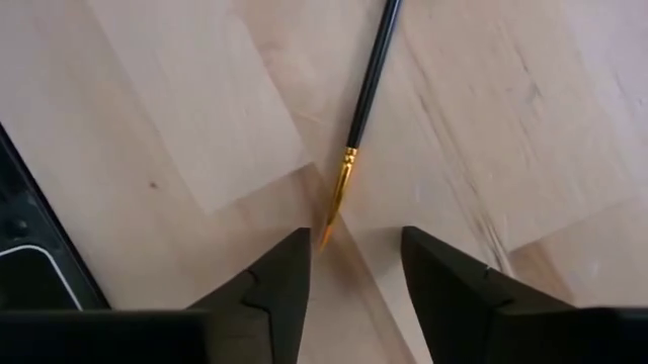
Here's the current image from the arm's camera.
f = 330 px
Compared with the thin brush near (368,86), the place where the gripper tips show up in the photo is lower.
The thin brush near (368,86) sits 5 cm from the gripper's fingertips.
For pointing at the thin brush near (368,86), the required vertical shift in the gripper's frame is up.
